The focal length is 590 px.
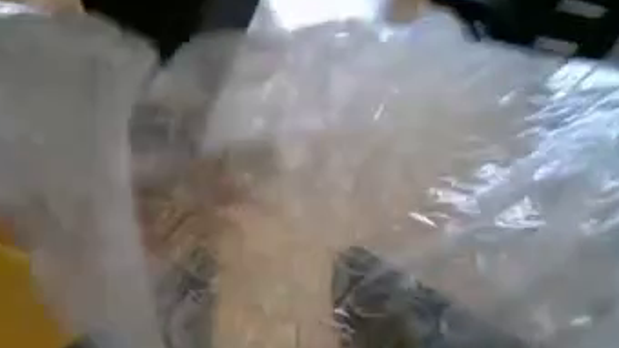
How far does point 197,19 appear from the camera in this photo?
102mm

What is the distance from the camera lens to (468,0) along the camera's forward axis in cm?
48.6

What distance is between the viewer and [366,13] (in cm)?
44.1

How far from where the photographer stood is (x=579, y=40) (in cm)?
62.6

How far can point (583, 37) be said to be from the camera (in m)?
0.625
